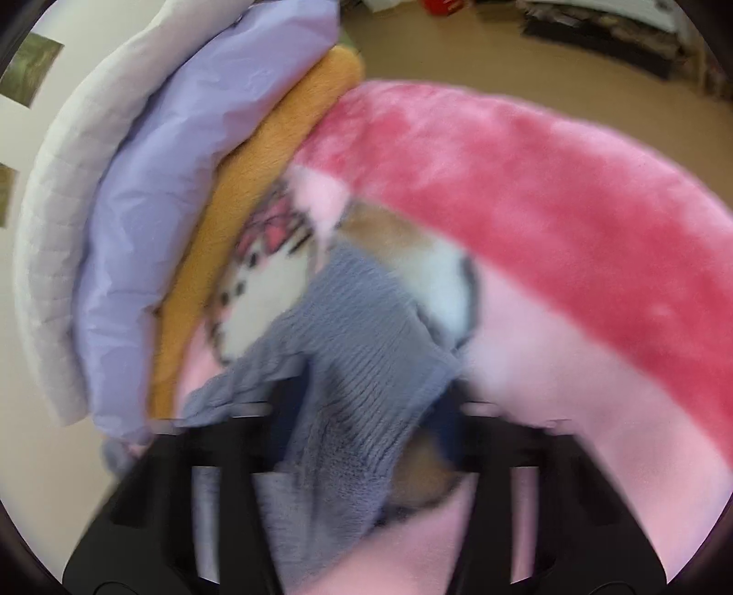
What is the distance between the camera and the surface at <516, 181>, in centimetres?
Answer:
8.9 cm
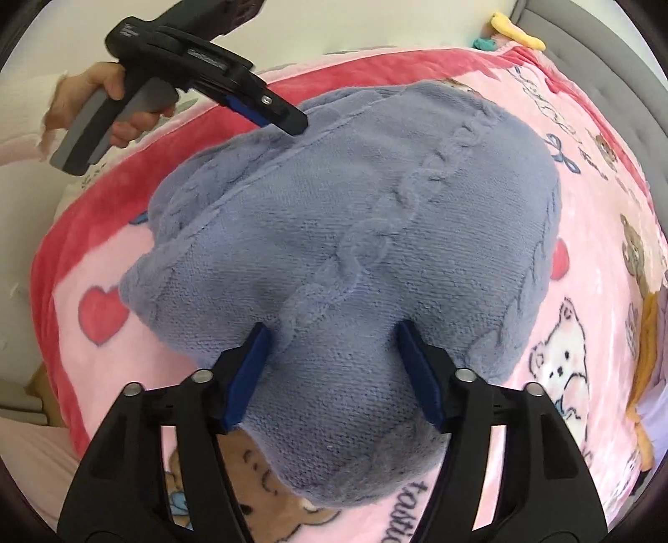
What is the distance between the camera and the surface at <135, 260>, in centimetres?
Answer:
20.5 cm
